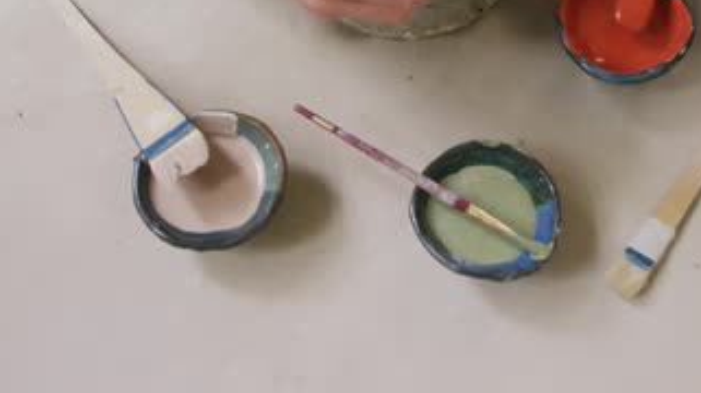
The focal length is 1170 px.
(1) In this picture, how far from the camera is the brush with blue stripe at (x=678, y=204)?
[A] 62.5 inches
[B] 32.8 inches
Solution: B
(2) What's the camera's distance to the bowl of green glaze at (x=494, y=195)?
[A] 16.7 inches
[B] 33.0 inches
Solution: B
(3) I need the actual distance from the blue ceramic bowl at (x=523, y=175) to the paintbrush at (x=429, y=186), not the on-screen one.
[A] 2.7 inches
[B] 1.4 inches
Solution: A
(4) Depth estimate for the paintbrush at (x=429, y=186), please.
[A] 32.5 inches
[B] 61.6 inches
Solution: A
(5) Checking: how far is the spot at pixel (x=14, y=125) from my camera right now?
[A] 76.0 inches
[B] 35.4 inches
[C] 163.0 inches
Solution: B
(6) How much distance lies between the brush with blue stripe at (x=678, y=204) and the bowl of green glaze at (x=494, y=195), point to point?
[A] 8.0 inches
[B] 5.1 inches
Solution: B
